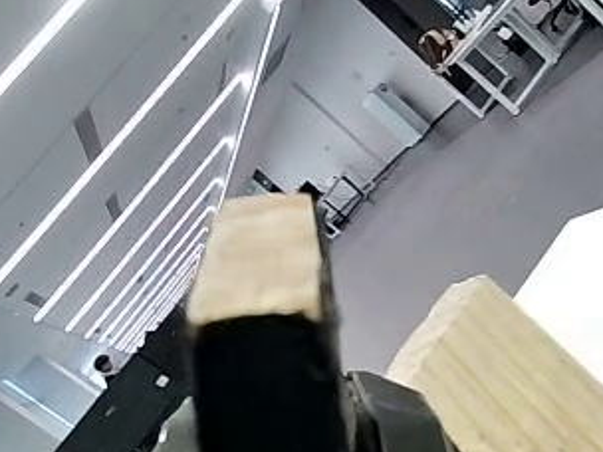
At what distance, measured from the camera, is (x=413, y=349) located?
119 mm

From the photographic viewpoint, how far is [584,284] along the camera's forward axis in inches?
23.53

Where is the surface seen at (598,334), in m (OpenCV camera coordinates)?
(0.258, 0.093, 0.511)

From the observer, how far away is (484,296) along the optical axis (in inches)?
4.62

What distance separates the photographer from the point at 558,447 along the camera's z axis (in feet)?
0.34

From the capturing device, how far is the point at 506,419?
0.10 m

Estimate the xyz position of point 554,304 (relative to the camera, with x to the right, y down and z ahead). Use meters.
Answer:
(0.264, 0.081, 0.622)

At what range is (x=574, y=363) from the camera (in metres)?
0.11

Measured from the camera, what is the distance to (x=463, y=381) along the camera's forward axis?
0.351 feet

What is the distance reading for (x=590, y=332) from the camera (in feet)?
1.72

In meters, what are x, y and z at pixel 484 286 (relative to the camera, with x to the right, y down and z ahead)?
(0.036, 0.012, 0.119)

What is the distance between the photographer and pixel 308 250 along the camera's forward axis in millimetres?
67
